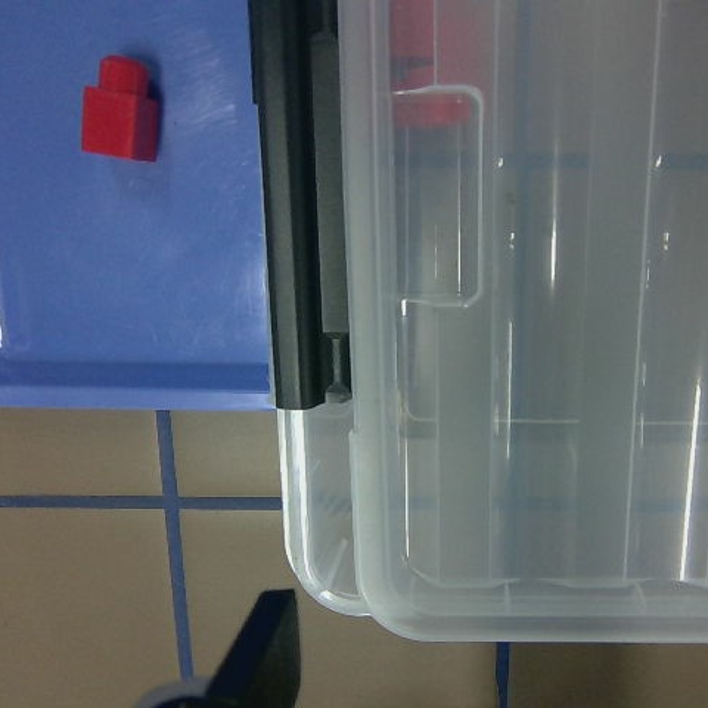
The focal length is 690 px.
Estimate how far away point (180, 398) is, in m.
0.456
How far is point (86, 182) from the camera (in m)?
0.447
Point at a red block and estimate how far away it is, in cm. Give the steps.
Pixel: (118, 114)
Opposite edges: (118, 157), (123, 57)
Apparent size = sqrt((123 - 118)**2 + (157 - 57)**2) = 100 px
Physical size ~ 6.0 cm
Depth = focal length * physical size / apparent size = 690 * 6.0 / 100 = 41.4 cm
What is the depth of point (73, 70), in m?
0.429
